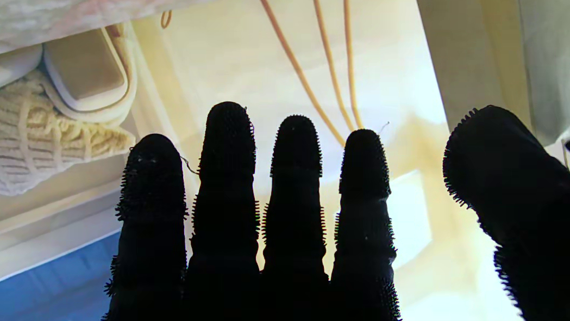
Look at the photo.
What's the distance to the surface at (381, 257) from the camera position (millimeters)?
About 102mm.
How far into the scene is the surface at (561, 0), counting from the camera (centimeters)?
About 22.7cm.
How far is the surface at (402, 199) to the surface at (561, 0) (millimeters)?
About 473mm.
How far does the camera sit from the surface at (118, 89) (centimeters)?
About 48.9cm.
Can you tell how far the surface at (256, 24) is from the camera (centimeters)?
About 53.3cm.
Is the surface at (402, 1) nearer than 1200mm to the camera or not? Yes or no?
Yes.
